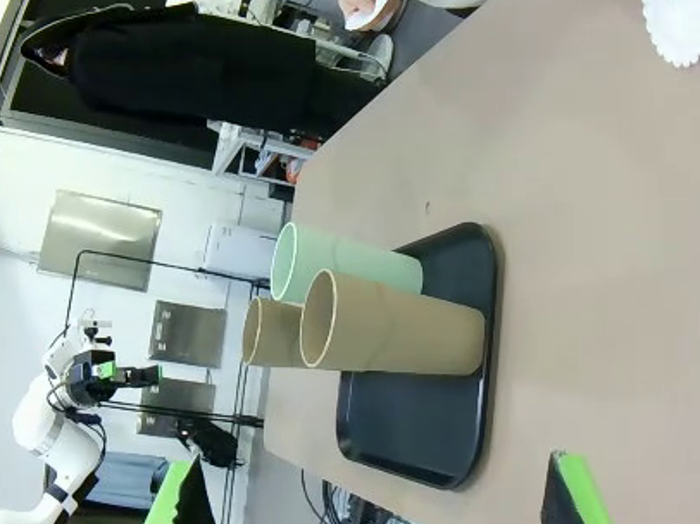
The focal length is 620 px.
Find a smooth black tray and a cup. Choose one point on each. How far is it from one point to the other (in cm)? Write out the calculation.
Smooth black tray: at (407, 426), depth ~ 68.2 cm
Cup: at (362, 324), depth ~ 50.7 cm
Offset in the image plane ~ 13.0 cm
Depth offset = 68.2 - 50.7 = 17.5 cm
Distance = sqrt(offset in the image plane**2 + depth offset**2) = sqrt(13.0**2 + 17.5**2) = 21.8 cm
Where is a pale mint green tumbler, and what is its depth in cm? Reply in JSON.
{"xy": [309, 250], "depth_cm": 63.3}
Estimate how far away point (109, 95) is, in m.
2.384
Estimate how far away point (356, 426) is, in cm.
80.2
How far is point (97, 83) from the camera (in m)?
2.307
